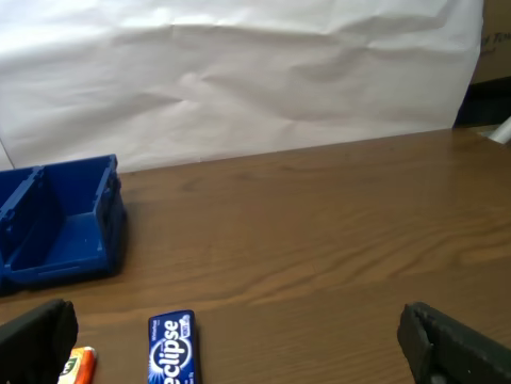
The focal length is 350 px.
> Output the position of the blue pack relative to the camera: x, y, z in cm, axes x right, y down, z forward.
(-5.3, 11.5, 27.0)
